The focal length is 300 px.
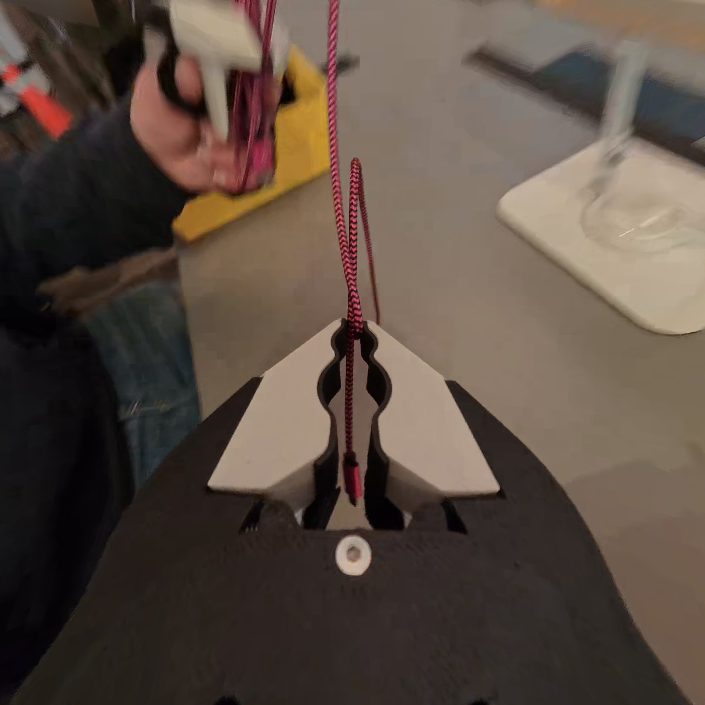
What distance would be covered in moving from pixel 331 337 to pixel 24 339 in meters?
0.425

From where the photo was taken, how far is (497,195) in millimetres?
359

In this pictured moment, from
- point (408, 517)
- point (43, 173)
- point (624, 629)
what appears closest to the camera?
point (624, 629)

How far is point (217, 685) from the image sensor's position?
0.037 m

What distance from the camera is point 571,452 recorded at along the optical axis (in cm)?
22.7

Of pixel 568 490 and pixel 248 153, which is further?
pixel 568 490

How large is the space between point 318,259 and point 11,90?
4.093 meters

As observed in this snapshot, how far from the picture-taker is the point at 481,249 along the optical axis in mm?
330

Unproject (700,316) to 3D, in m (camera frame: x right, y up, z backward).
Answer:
(0.286, 0.030, -0.243)

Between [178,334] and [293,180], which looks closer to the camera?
[178,334]

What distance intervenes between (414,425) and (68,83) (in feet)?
7.977

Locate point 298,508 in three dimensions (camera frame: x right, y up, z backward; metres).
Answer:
(-0.013, -0.038, -0.072)

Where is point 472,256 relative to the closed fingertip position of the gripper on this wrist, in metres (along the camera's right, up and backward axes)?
(0.133, 0.091, -0.176)

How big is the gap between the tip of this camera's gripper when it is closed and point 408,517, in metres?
0.096

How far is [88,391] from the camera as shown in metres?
0.333

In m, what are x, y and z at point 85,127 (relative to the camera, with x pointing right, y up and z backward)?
(-0.241, 0.202, -0.266)

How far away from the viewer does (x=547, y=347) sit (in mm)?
266

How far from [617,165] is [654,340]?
20.0 cm

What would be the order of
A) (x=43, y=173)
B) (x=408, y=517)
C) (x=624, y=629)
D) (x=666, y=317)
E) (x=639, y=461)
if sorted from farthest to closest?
(x=43, y=173)
(x=666, y=317)
(x=639, y=461)
(x=408, y=517)
(x=624, y=629)

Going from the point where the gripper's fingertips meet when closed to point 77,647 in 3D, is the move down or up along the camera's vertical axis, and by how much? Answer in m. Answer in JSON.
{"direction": "down", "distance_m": 0.058}

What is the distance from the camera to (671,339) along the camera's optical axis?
0.802 feet

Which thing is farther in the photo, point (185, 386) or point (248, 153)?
point (185, 386)

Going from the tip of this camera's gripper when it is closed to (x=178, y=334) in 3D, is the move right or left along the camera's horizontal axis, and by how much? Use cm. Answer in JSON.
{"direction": "left", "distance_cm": 25.0}

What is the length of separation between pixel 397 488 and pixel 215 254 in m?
0.460

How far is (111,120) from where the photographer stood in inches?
10.00

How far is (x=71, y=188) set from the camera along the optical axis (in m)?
0.281

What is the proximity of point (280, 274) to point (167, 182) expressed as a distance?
14.7 cm
